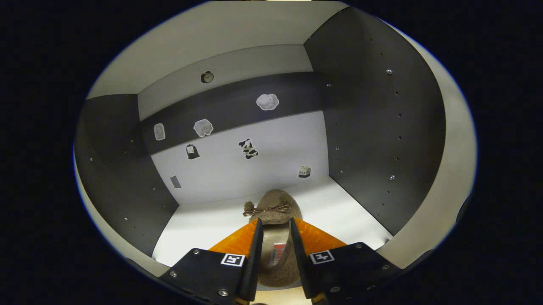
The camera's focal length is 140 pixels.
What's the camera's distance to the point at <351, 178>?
The camera is 10.3 inches from the point at <351, 178>.
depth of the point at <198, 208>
Close to 13.9 inches.
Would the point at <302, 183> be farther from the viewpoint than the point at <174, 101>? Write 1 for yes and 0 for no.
1
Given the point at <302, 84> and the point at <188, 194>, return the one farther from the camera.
That would be the point at <188, 194>.
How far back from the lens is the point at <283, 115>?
Maybe 12.4 inches.
